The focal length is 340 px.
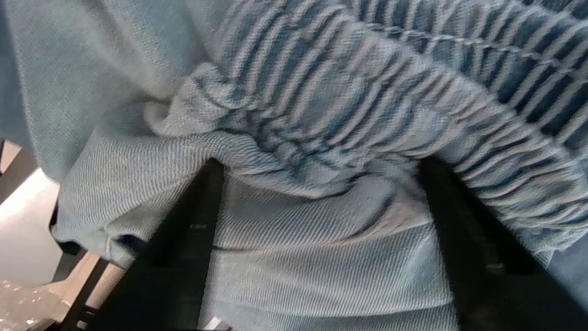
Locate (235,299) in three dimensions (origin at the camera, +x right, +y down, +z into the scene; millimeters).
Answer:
(-22, 50, 127)

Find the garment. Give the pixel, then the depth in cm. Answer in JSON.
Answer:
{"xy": [325, 270], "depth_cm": 11.0}

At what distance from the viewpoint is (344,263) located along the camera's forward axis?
0.357 ft

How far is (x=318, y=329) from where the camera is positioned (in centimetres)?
12.7

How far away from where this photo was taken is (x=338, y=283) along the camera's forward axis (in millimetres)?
109

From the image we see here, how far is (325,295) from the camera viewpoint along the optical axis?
11.2cm

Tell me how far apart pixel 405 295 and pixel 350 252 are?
0.024 m

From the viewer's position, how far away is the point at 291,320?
128 mm

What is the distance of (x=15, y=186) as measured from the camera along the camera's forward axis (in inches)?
24.11

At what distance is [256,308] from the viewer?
0.417 ft

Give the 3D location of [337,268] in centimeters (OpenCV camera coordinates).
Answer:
(1.4, 3.3, 10.9)

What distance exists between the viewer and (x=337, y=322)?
0.125 meters
